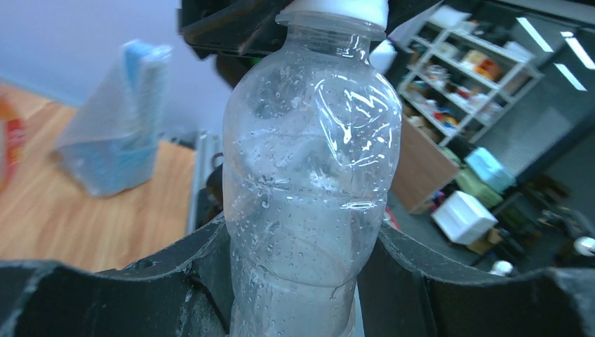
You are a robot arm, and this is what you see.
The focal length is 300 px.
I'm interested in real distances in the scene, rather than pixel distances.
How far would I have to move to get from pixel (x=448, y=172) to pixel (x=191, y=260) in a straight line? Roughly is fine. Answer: 3150mm
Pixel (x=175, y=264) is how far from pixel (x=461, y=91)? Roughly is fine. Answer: 4403mm
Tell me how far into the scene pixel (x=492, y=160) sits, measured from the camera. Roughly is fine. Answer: 3368mm
